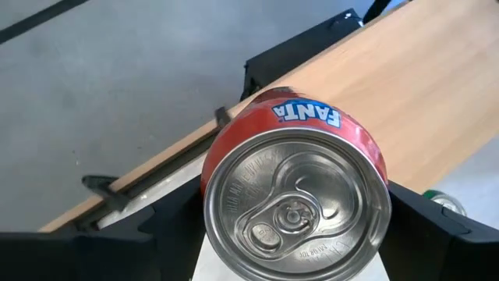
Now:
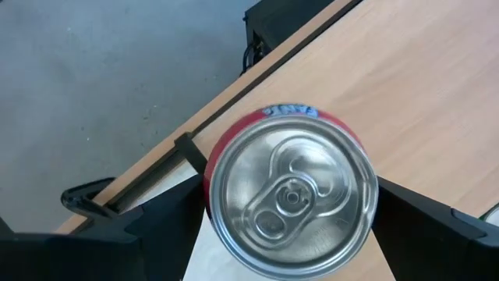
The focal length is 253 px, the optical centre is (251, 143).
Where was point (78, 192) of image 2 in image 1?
[94, 179]
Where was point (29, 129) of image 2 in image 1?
[19, 146]
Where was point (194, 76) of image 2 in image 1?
[191, 113]
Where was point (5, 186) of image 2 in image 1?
out of view
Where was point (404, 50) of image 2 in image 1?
[365, 80]
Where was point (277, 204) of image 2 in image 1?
moved
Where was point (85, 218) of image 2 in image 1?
[100, 200]
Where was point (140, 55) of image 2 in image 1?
[144, 90]
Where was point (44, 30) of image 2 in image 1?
[59, 59]
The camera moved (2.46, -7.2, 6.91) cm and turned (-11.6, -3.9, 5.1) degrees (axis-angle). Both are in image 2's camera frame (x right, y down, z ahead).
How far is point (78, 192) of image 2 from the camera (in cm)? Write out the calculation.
Match in image 1: (94, 179)
Lens distortion: small
Without the rotation = (94, 179) rotated by (11.6, 3.9, -5.1) degrees = (120, 140)
Shift in y = 140 − 192 = -52 px
Pixels from centre = 140 − 143 = -3 px
Depth = (focal length × move down − pixels from centre × move ahead) ÷ shift = (253 × (-7.2) − (-3) × 6.91) ÷ (-52) = (-1821.6 − (-20.73)) ÷ (-52) = -1800.87 ÷ (-52) = 34.6 cm
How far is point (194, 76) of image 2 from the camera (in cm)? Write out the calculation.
Match in image 1: (191, 113)
Lens distortion: small
Without the rotation = (191, 113) rotated by (11.6, 3.9, -5.1) degrees = (202, 65)
Shift in y = 65 − 76 = -11 px
Pixels from centre = 65 − 143 = -78 px
Depth = (focal length × move down − pixels from centre × move ahead) ÷ shift = (253 × (-7.2) − (-78) × 6.91) ÷ (-11) = (-1821.6 − (-538.98)) ÷ (-11) = -1282.62 ÷ (-11) = 116.6 cm
